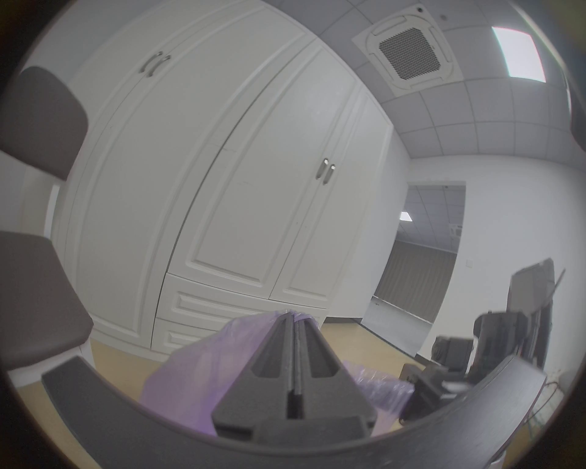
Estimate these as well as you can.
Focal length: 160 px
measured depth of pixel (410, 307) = 463.5 cm
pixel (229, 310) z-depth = 54.3 cm
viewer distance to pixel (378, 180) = 85.7 cm
